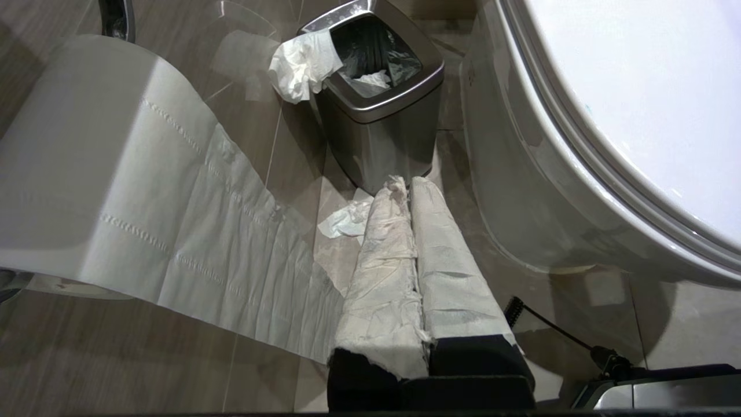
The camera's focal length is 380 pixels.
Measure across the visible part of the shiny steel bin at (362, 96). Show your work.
Actual size ≈ 22.0 cm
Endpoints: (318, 112), (444, 67)
Size in pixels = sqrt((444 - 318)^2 + (112 - 67)^2) = 134 px
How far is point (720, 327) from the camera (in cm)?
64.6
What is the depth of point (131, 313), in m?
0.284
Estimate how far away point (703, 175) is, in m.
0.296
